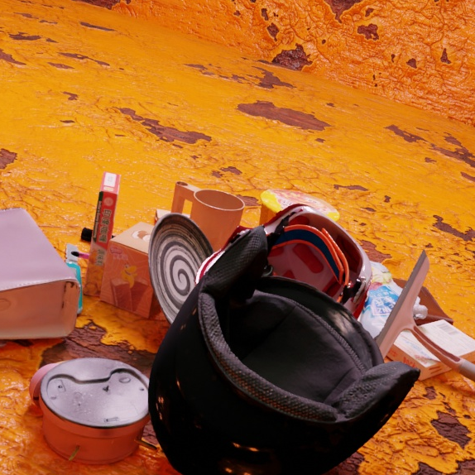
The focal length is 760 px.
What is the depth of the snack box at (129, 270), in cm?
105.8
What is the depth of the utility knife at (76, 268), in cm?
107.2
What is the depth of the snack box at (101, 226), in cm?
105.0
